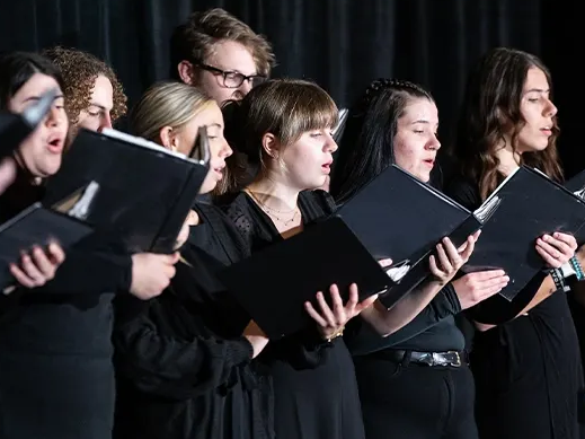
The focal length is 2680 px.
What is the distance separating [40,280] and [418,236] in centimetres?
140

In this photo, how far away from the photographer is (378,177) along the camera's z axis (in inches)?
215

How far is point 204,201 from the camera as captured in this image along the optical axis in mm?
6235

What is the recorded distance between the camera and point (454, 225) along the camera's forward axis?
19.2 ft

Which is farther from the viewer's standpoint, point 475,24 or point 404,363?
point 475,24

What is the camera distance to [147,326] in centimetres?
556

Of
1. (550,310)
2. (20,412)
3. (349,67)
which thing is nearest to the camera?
(20,412)

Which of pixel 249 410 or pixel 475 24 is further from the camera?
pixel 475 24

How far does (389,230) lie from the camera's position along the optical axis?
5.73m

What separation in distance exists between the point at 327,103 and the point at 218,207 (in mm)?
425

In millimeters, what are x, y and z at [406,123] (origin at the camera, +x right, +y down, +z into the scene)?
(293, -247, 6926)

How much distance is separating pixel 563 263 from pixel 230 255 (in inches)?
41.9

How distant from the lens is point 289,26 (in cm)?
885

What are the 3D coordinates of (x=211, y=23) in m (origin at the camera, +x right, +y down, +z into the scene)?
(-0.22, -0.53, 7.30)

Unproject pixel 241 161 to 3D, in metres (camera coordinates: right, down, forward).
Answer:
(-0.12, -0.14, 6.59)

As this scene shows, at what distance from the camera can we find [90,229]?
463cm

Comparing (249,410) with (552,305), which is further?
(552,305)

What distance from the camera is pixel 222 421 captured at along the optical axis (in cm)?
569

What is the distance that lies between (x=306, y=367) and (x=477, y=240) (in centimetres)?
66

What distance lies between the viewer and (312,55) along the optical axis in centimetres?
903

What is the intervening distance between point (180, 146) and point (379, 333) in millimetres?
784

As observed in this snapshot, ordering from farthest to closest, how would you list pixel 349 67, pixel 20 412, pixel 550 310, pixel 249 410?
pixel 349 67, pixel 550 310, pixel 249 410, pixel 20 412

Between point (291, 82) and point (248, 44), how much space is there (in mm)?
919
